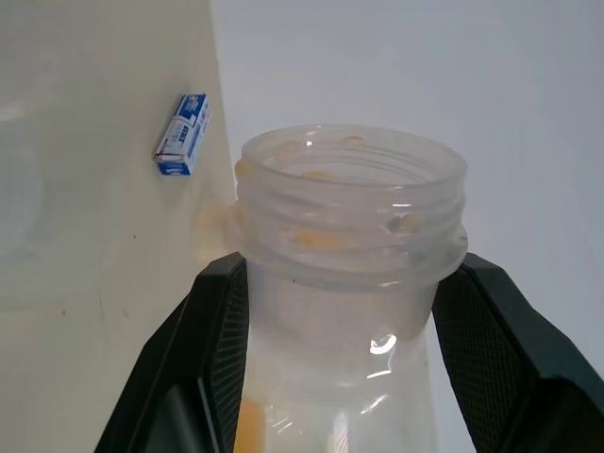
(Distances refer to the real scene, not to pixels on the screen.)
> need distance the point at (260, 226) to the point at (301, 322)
approximately 2.4 cm
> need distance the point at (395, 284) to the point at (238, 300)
approximately 3.3 cm
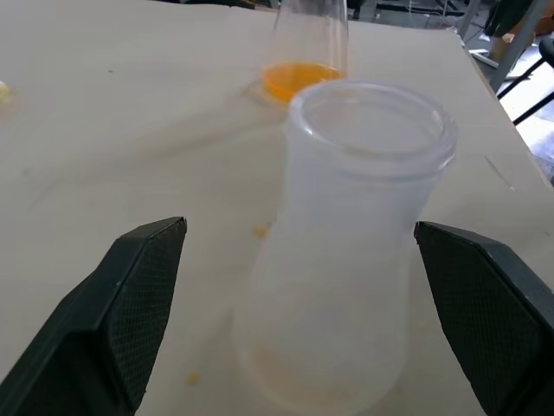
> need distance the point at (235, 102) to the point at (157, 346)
approximately 32.2 cm
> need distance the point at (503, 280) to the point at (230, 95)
approximately 35.1 cm
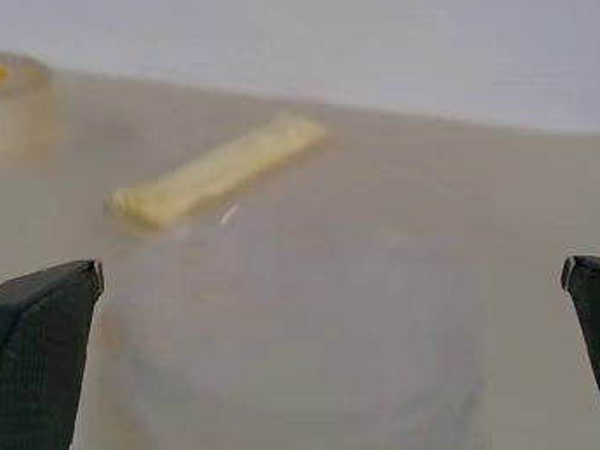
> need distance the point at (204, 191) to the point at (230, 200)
approximately 2.8 cm
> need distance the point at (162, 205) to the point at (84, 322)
approximately 33.5 cm
